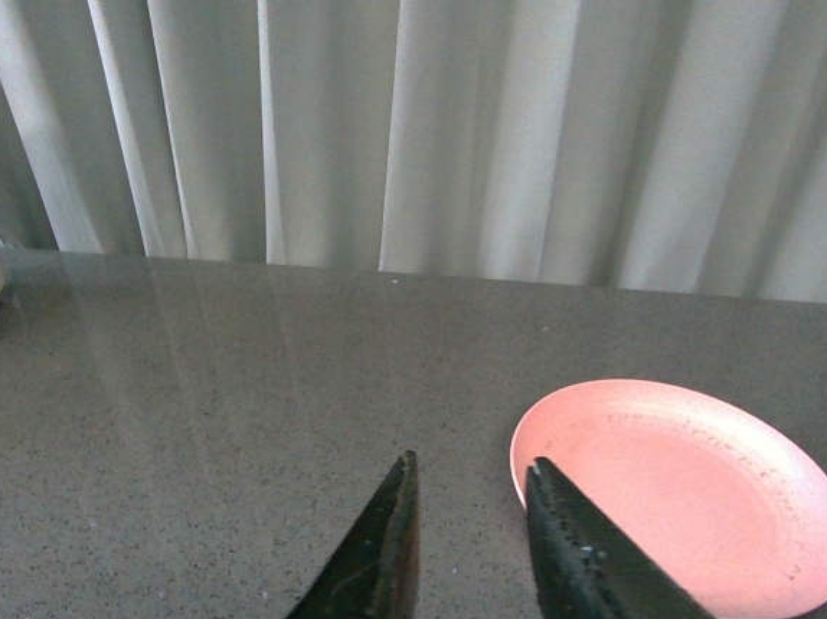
Prompt: To center the gripper on the plate at (764, 576), go left or right?
Response: right

Prompt: Would the gripper still be short of the plate at (764, 576) after advancing 3.3 in in the direction it points? (Y/N)
Response: Y

